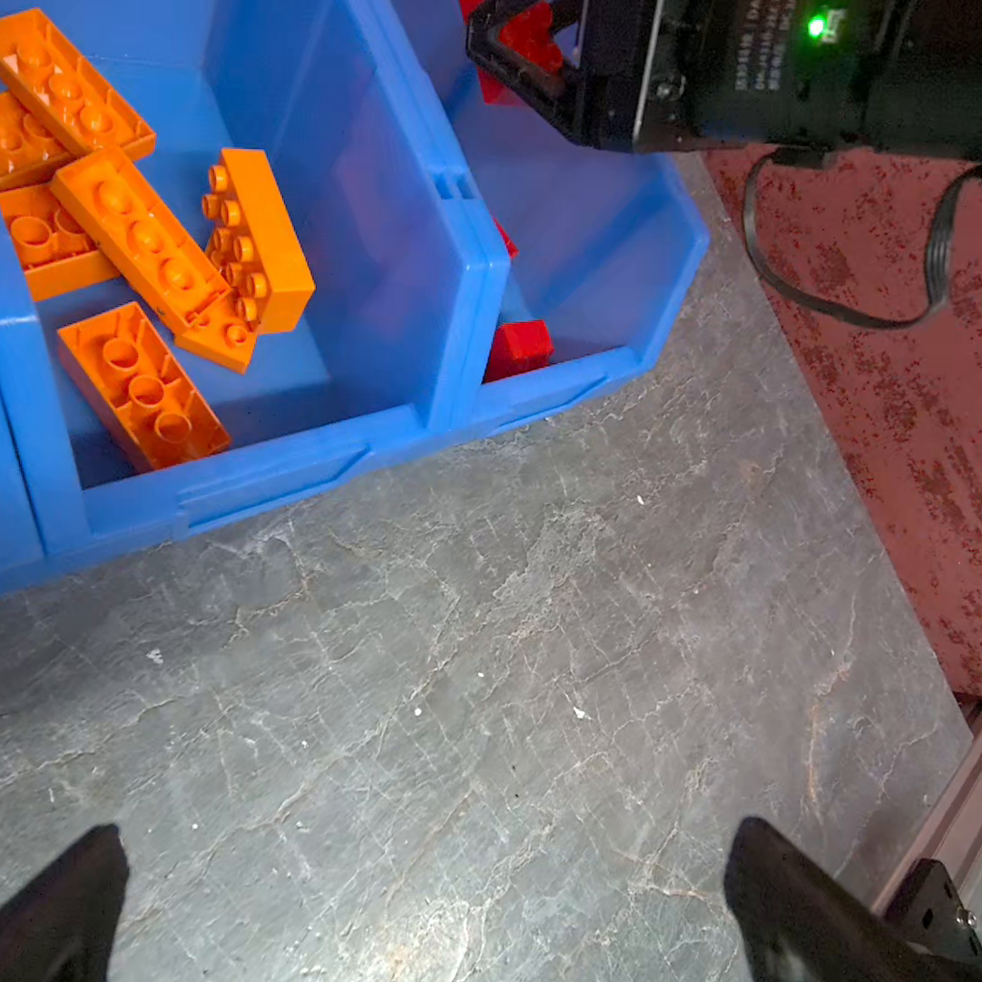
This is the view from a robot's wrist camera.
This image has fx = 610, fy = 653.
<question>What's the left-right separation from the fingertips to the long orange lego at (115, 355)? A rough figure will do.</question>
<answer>My estimate is 0.12 m left.</answer>
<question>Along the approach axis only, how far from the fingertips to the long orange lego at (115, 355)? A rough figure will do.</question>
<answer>Close to 0.17 m.</answer>
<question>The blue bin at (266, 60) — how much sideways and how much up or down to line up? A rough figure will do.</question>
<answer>Jog 0.07 m left and 0.13 m up.</answer>
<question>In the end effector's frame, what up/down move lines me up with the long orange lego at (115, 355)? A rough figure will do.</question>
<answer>Move the gripper 0.03 m up.</answer>
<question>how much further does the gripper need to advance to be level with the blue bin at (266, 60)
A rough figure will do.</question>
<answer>Close to 0.27 m.</answer>
